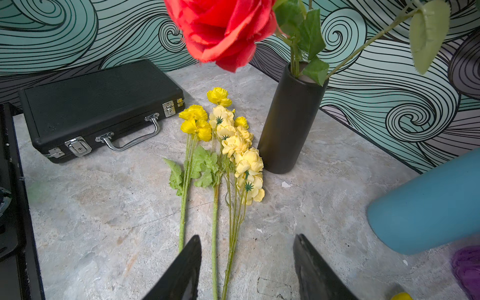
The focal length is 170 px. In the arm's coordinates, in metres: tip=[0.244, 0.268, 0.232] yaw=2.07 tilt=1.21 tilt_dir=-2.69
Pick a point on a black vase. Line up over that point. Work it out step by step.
Black vase: at (291, 124)
Spot straight below the gripper: (225, 287)
Error right in the picture ≈ 0.091 m
Error up in the picture ≈ 0.207 m
Picture right, in the arm's axes = (cos(yaw), sin(yaw)) = (cos(2.07), sin(2.07)) = (-0.479, 0.878)
Picture up, in the arm's axes = (-sin(yaw), cos(yaw)) = (-0.878, -0.479)
Move = error right × picture right + error up × picture up = 0.091 × (-0.479, 0.878) + 0.207 × (-0.878, -0.479) = (-0.225, -0.019) m
Target = tip + move = (0.244, 0.268) + (-0.225, -0.019) = (0.019, 0.249) m
Distance to move = √((-0.225)² + (-0.019)²) = 0.226 m
Lined up before the move (within 0.02 m)? 0.226 ≥ 0.02, so no
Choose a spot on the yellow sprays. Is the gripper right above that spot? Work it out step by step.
Yellow sprays: at (234, 145)
Spot straight below the gripper: (225, 287)
Error right in the picture ≈ -0.004 m
Error up in the picture ≈ 0.229 m
Picture right, in the arm's axes = (cos(yaw), sin(yaw)) = (cos(2.07), sin(2.07)) = (-0.479, 0.878)
Picture up, in the arm's axes = (-sin(yaw), cos(yaw)) = (-0.878, -0.479)
Move = error right × picture right + error up × picture up = -0.004 × (-0.479, 0.878) + 0.229 × (-0.878, -0.479) = (-0.199, -0.113) m
Target = tip + move = (0.244, 0.268) + (-0.199, -0.113) = (0.045, 0.155) m
Distance to move = √((-0.199)² + (-0.113)²) = 0.229 m
Lined up (within 0.02 m)? 0.229 ≥ 0.02, so no
